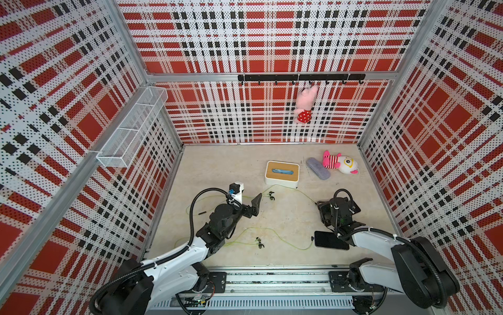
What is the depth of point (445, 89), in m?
0.699
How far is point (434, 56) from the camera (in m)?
0.744
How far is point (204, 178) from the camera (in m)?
1.078
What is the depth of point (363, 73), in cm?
89.6
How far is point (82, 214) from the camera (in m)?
0.604
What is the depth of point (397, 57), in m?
0.869
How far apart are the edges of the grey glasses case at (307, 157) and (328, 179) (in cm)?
17.3
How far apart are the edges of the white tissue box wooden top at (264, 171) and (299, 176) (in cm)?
18.6
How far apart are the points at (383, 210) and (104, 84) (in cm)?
130.9
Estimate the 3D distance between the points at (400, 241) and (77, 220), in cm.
92.1
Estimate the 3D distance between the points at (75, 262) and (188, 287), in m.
0.345
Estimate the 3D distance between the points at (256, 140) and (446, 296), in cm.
106.1
